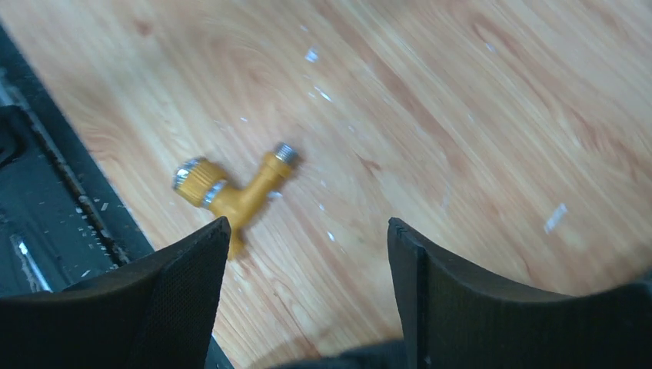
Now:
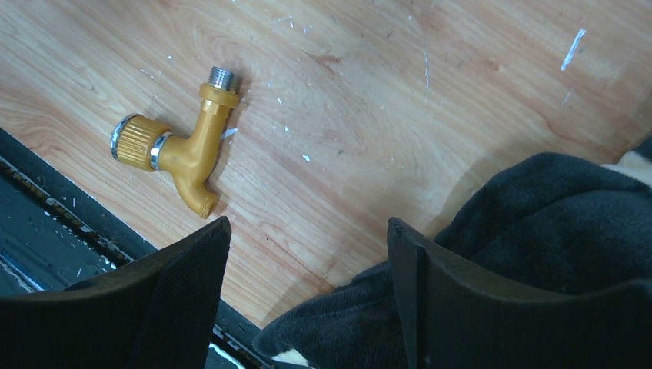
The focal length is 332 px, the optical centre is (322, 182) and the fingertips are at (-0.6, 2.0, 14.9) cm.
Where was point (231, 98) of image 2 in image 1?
[287, 171]
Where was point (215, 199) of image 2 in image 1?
[241, 247]
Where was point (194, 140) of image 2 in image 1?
[244, 194]
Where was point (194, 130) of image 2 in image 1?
[246, 185]
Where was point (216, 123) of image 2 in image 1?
[267, 186]
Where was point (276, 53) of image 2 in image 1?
[332, 145]
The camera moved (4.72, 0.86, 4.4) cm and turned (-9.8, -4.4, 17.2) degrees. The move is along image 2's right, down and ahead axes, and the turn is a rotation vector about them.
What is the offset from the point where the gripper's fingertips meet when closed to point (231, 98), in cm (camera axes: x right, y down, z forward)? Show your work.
Match in image 1: (287, 171)
Lens distortion: small
Corrected for the turn = (287, 171) rotated by (9.8, 4.4, -17.2) degrees = (302, 122)
Shift in x = 302 - 231 = 71 px
Pixels from centre = 302 - 322 = -20 px
Depth = (focal length · move right - pixels from centre · move ahead) / shift = (332 · 4.72 - (-20) · 4.4) / 71 = (1567.04 - (-88)) / 71 = 1655.04 / 71 = 23.3 cm
Right of the camera = (x - centre x) · depth / focal length = (231 - 322) · 23.3 / 332 = -6.4 cm
Down from the camera = (y - centre y) · depth / focal length = (98 - 182) · 23.3 / 332 = -5.9 cm
Offset = (right, down, depth) - fingertips = (-6.4, -5.9, 23.3) - (-0.6, 2.0, 14.9) = (-5.8, -7.9, 8.4) cm
Is that point where the fingertips would close? no
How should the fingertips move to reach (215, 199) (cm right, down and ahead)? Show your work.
Match in image 1: (241, 247)
Lens distortion: small
Corrected for the turn = (241, 247) rotated by (9.8, 4.4, -17.2) degrees = (282, 206)
Shift in x = 282 - 215 = 67 px
Pixels from centre = 282 - 322 = -40 px
Depth = (focal length · move right - pixels from centre · move ahead) / shift = (332 · 4.72 - (-40) · 4.4) / 67 = (1567.04 - (-176)) / 67 = 1743.04 / 67 = 26.0 cm
Right of the camera = (x - centre x) · depth / focal length = (215 - 322) · 26.0 / 332 = -8.4 cm
Down from the camera = (y - centre y) · depth / focal length = (199 - 182) · 26.0 / 332 = 1.3 cm
Offset = (right, down, depth) - fingertips = (-8.4, 1.3, 26.0) - (-0.6, 2.0, 14.9) = (-7.8, -0.7, 11.1) cm
Is that point where the fingertips would close? no
